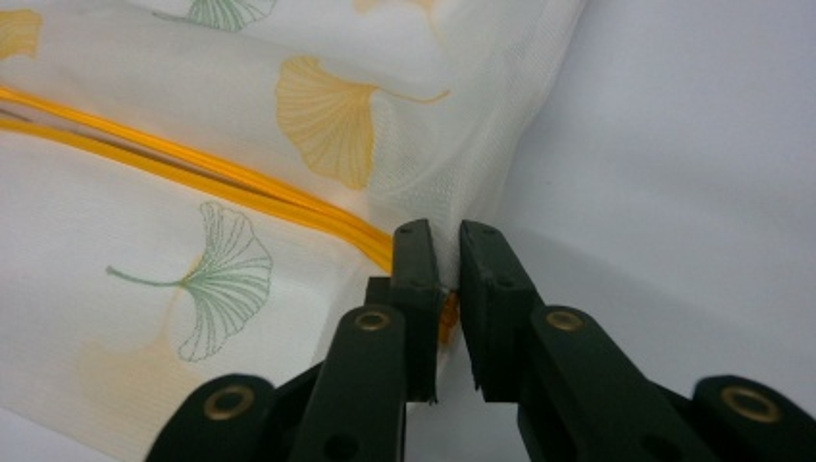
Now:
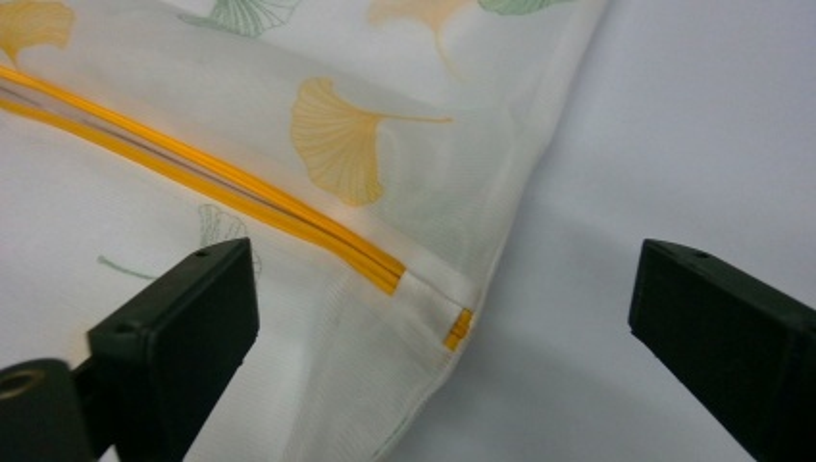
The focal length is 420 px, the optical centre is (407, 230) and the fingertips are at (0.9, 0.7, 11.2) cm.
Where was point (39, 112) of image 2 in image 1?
[28, 126]
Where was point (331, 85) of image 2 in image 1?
[317, 62]
